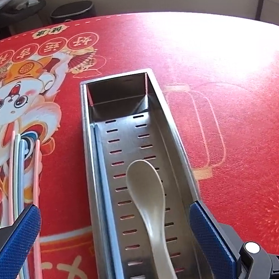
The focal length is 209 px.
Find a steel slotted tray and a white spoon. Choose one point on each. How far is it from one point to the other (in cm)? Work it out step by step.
Steel slotted tray: pixel (179, 144), depth ≈ 19.5 cm
White spoon: pixel (147, 195), depth ≈ 20.0 cm
Gap across the image ≈ 5.8 cm
Depth gap = 20.0 - 19.5 = 0.5 cm
Total distance = sqrt(gap across the image^2 + depth gap^2) = sqrt(5.8^2 + 0.5^2) = 5.8 cm
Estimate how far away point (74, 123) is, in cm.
28.1
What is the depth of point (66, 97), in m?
0.31
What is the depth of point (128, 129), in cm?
26.2
